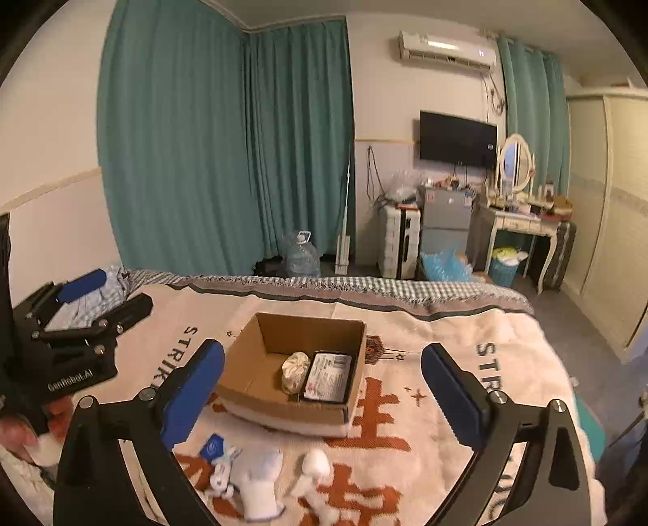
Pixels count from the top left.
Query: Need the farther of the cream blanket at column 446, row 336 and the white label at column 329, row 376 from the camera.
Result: cream blanket
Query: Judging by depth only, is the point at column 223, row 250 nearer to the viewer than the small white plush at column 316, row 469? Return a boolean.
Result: false
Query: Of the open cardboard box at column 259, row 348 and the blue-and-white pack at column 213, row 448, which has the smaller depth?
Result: blue-and-white pack
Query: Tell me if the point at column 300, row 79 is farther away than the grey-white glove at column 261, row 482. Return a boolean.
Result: true
